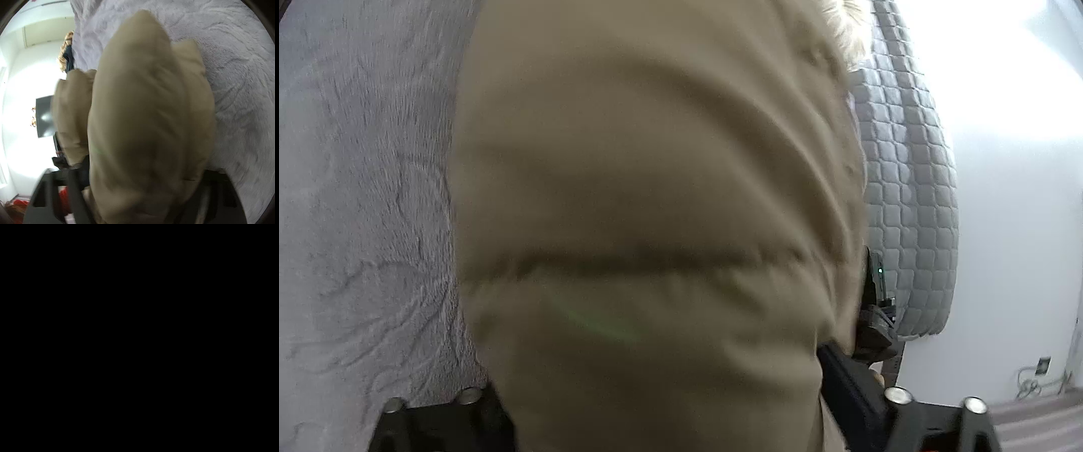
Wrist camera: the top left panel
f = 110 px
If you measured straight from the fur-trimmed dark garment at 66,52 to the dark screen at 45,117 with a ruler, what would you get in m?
Close to 1.25 m.
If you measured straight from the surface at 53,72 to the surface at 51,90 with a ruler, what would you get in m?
Close to 0.42 m.
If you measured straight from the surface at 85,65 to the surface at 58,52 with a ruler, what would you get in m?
Close to 2.26 m.
